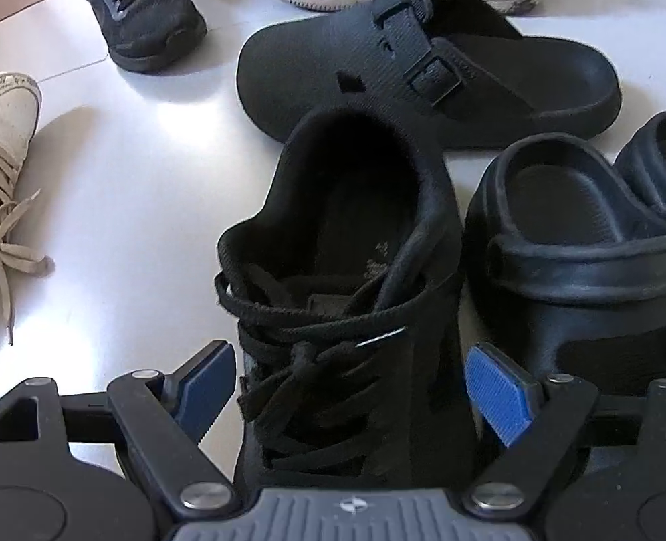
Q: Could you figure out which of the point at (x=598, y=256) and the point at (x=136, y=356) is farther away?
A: point at (x=136, y=356)
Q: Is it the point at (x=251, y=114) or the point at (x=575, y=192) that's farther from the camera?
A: point at (x=251, y=114)
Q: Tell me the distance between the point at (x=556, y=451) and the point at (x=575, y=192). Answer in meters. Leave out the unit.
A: 0.22
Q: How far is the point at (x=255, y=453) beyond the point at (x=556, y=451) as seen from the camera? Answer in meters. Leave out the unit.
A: 0.13
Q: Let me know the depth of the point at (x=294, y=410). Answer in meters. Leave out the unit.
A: 0.18
